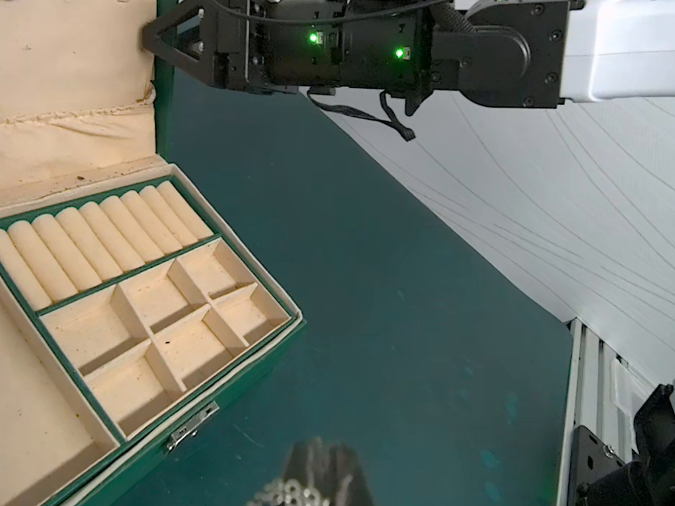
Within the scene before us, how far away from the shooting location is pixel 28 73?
278mm

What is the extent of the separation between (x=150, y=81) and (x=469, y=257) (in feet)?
1.572

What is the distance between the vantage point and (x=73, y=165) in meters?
0.334

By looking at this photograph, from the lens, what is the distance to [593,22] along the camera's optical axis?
256 mm

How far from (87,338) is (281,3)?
0.730 feet

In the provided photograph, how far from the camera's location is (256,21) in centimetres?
28.9

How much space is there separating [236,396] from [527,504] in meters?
0.280

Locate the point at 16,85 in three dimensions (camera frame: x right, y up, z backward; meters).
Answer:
(-0.191, 0.094, -0.276)

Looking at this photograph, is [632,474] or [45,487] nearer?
[45,487]

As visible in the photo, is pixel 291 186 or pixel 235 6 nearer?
pixel 235 6

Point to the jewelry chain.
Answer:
[303, 502]

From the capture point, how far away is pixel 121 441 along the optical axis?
250 mm

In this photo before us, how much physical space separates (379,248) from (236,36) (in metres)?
0.338

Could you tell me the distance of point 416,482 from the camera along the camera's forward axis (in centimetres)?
40.8

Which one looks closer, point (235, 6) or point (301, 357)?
point (235, 6)

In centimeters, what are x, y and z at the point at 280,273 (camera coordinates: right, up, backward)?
(-5.6, -1.6, -47.5)

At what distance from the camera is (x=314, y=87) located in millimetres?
318

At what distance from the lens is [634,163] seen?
2.039ft
